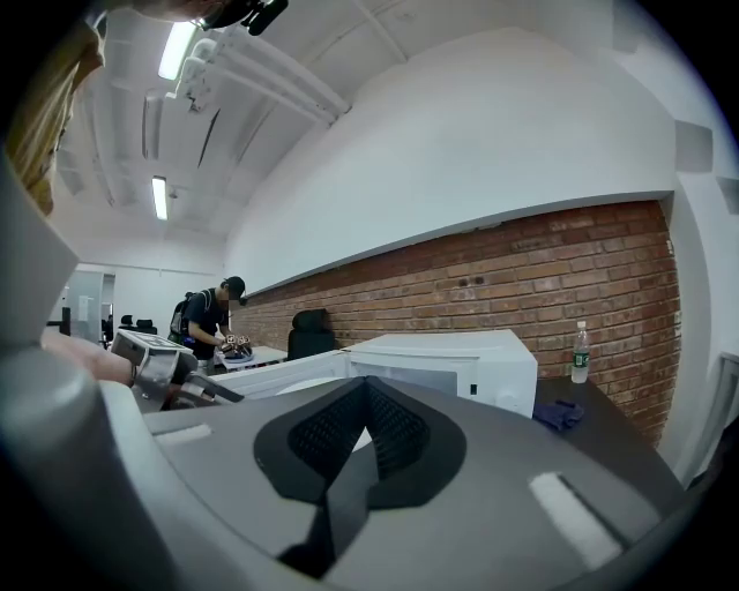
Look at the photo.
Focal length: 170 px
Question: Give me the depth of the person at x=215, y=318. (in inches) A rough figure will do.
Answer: 50 inches

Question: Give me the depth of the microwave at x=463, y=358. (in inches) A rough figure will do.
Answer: 12 inches

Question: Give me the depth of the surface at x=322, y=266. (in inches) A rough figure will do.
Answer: 44 inches

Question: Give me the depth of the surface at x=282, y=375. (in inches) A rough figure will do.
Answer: 13 inches

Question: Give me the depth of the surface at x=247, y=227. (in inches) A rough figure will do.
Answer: 92 inches

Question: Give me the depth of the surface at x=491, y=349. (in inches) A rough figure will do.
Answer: 12 inches

